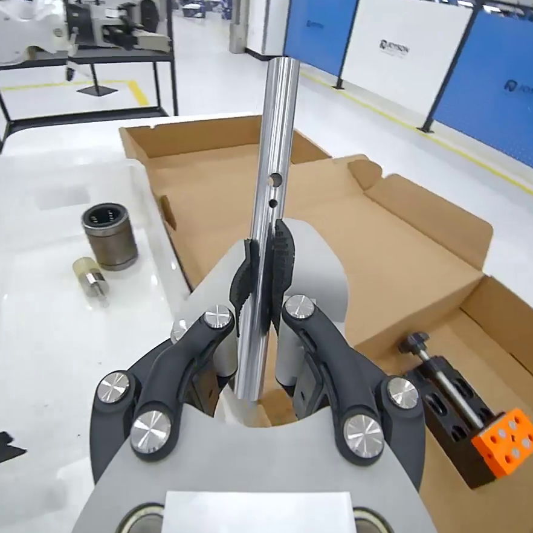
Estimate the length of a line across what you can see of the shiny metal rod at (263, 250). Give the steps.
Real size ≈ 14.5 cm
Edges: (247, 400), (285, 56)
Apparent size = √((285 − 247)² + (400 − 56)²) = 346 px
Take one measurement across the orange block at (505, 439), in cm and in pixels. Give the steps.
Real size ≈ 3.5 cm
Edges: (492, 423), (523, 461)
Apparent size = √((523 − 492)² + (461 − 423)²) = 49 px
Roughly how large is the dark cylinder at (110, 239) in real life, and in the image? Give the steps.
Real size ≈ 8.0 cm
Edges: (101, 203), (118, 270)
Apparent size = √((118 − 101)² + (270 − 203)²) = 69 px
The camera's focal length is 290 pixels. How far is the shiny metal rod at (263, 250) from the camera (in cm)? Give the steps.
Depth = focal length × real size ÷ apparent size = 290 × 14.5 ÷ 346 = 12.2 cm
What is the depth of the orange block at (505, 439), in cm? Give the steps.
Depth = focal length × real size ÷ apparent size = 290 × 3.5 ÷ 49 = 20.7 cm
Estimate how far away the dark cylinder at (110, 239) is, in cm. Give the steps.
Depth = focal length × real size ÷ apparent size = 290 × 8.0 ÷ 69 = 33.6 cm
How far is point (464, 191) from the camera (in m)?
2.088
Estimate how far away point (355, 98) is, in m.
3.381
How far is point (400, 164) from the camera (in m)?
2.299
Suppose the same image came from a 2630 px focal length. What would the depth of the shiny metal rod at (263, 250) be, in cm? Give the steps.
Depth = focal length × real size ÷ apparent size = 2630 × 14.5 ÷ 346 = 110.2 cm
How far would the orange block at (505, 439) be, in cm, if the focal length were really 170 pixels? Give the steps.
Depth = focal length × real size ÷ apparent size = 170 × 3.5 ÷ 49 = 12.1 cm
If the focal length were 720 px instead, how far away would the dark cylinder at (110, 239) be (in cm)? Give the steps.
Depth = focal length × real size ÷ apparent size = 720 × 8.0 ÷ 69 = 83.5 cm
